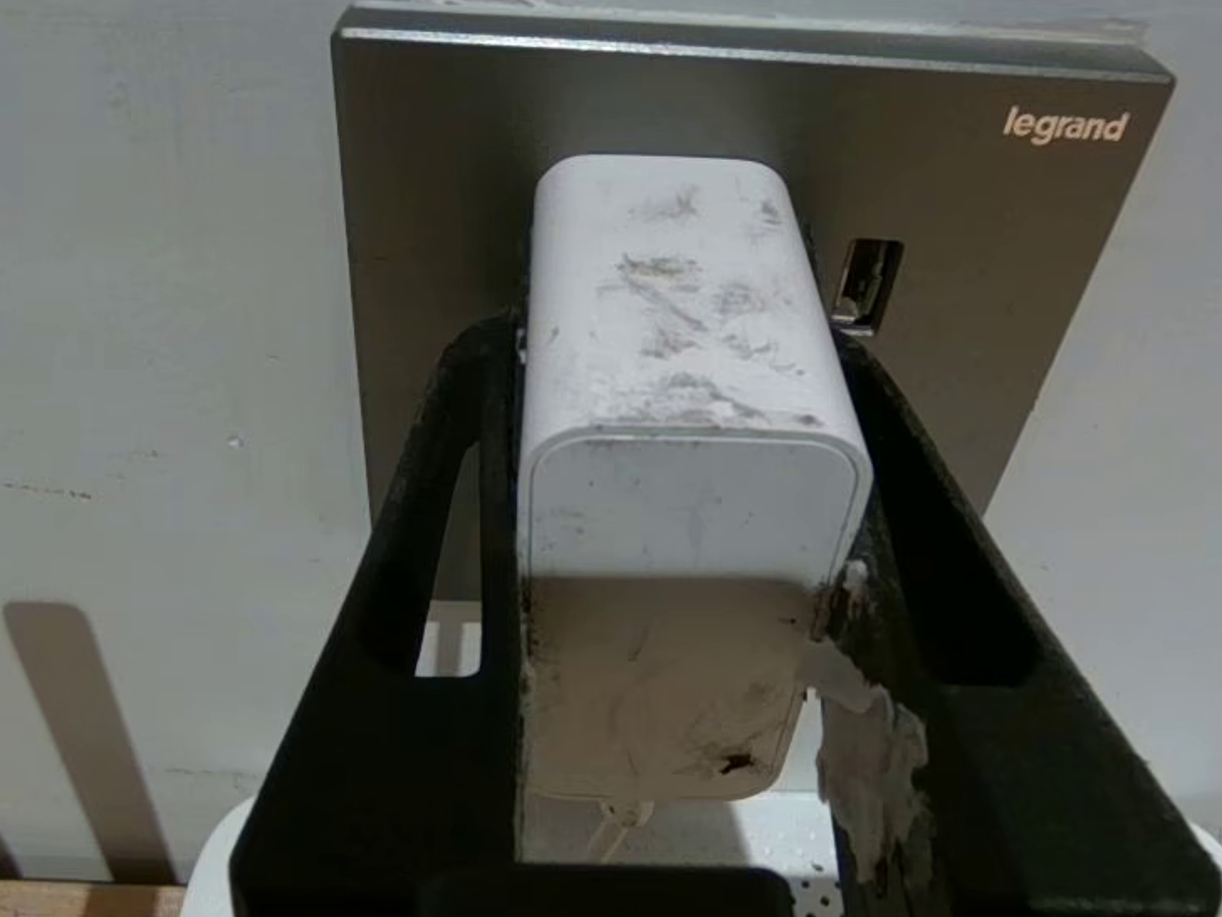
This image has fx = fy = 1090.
[INFO] the white adapter at pixel (690, 472) length estimate: 70 millimetres
[INFO] farther of the grey Legrand wall socket at pixel (952, 145) and the white adapter at pixel (690, 472): The grey Legrand wall socket
[INFO] the white adapter at pixel (690, 472) span across: 30 millimetres
